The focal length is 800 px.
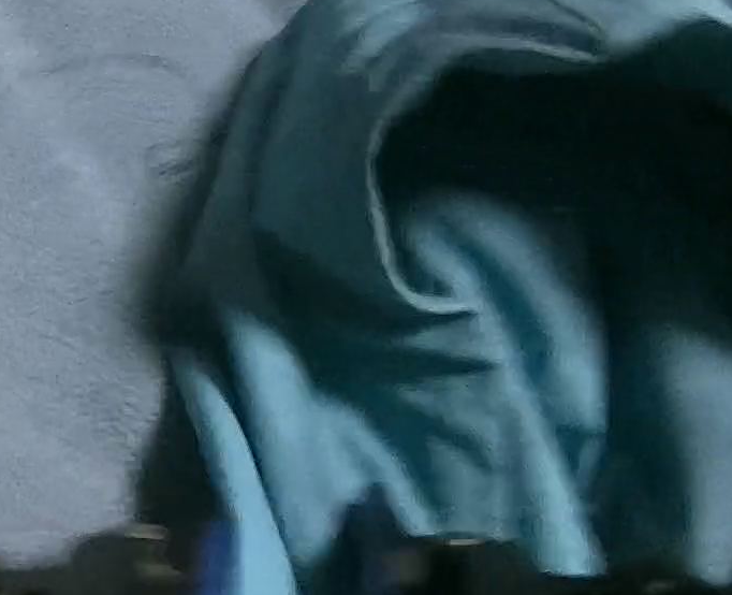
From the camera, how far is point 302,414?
153mm

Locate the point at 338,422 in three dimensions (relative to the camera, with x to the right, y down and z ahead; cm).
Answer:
(-0.5, 2.5, 15.9)

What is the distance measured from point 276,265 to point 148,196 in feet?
0.17

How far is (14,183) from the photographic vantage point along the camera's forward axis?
17.6cm

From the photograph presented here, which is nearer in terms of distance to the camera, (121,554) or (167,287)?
(121,554)

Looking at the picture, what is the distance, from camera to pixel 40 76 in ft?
0.64

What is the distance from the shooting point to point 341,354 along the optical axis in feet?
0.52

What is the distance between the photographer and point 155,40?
0.22 metres

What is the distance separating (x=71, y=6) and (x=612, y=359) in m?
0.18

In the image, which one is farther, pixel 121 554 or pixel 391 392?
pixel 391 392

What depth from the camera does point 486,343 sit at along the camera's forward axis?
16.0 cm

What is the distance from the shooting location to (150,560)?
0.09 metres

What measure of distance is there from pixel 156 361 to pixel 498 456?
0.248 feet

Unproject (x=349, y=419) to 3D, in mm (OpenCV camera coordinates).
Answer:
(-3, 24, 160)

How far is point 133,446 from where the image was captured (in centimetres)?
15.6

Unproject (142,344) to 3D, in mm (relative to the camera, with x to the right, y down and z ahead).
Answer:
(-49, 10, 170)

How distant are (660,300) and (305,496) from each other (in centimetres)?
11.6

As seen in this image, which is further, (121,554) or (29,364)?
(29,364)

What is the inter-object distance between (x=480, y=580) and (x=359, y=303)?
0.07 meters

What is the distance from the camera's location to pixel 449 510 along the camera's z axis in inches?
6.22

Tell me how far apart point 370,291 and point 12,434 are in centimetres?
7.5
